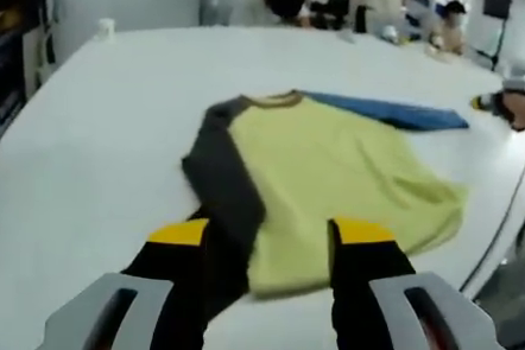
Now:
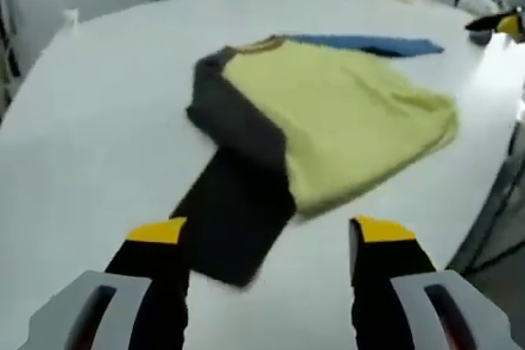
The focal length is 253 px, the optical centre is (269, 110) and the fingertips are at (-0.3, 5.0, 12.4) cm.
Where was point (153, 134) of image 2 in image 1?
[145, 175]
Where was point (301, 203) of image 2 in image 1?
[257, 286]
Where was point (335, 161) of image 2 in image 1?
[310, 248]
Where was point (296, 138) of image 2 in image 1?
[276, 215]
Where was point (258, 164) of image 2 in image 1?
[230, 235]
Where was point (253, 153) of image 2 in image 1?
[228, 223]
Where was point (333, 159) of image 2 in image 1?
[308, 245]
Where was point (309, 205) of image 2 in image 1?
[263, 289]
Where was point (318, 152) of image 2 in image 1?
[296, 235]
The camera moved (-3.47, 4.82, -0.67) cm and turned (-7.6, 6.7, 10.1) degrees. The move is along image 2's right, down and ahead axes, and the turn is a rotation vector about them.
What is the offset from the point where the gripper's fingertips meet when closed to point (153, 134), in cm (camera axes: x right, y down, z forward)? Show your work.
In image 1: (145, 175)
Lens distortion: too large to triangulate
Depth by eye: about 28.3 cm
Right of the camera: about -14.1 cm
Down from the camera: about 2.9 cm
Offset = (right, down, depth) - fingertips = (-14.1, 2.9, 28.3) - (-0.3, 5.0, 12.4) = (-13.8, -2.1, 15.9) cm
Between the fingers? no
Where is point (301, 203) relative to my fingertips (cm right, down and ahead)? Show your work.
In image 1: (257, 286)
Lens distortion: large, but it has little effect on this depth
Corrected for the turn = (257, 286) rotated by (7.6, -6.7, -10.1) degrees = (255, 243)
Parallax in x = 255 - 301 = -46 px
Pixels from centre = 255 - 269 = -14 px
Depth = (focal length * move right - pixels from centre * move ahead) / parallax = (253 * (-3.47) - (-14) * (-0.67)) / (-46) = (-877.91 - 9.38) / (-46) = -887.29 / (-46) = 19.3 cm
Right of the camera: about 2.5 cm
Down from the camera: about 7.5 cm
Offset = (right, down, depth) - fingertips = (2.5, 7.5, 19.3) - (-0.3, 5.0, 12.4) = (2.8, 2.5, 6.9) cm
Between the fingers? no
